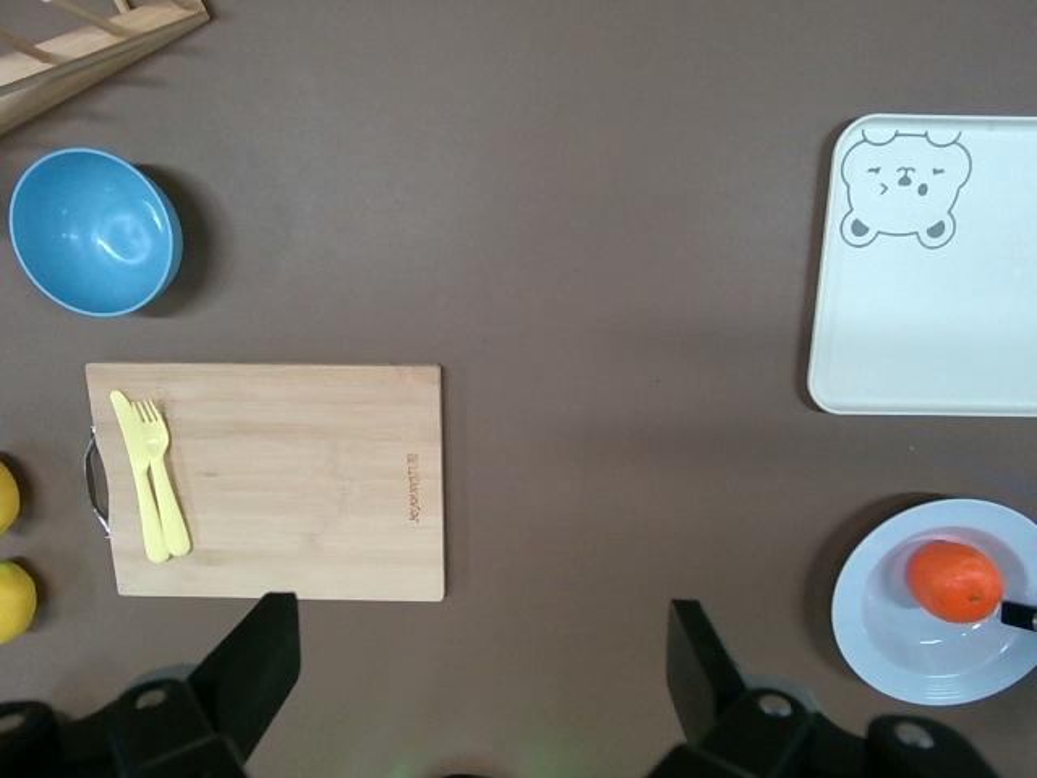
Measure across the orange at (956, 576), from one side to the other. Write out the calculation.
Physical size ≈ 7.4 cm
Edges: (936, 617), (971, 547)
Apparent size = √((971 − 936)² + (617 − 547)²) = 78 px
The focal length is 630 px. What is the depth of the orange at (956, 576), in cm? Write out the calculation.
Depth = focal length × physical size ÷ apparent size = 630 × 7.4 ÷ 78 = 59.8 cm
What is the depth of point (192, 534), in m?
0.61
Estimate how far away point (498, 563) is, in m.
0.63
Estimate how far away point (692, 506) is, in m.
0.62
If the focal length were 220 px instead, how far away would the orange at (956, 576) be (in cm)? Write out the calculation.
Depth = focal length × physical size ÷ apparent size = 220 × 7.4 ÷ 78 = 20.9 cm
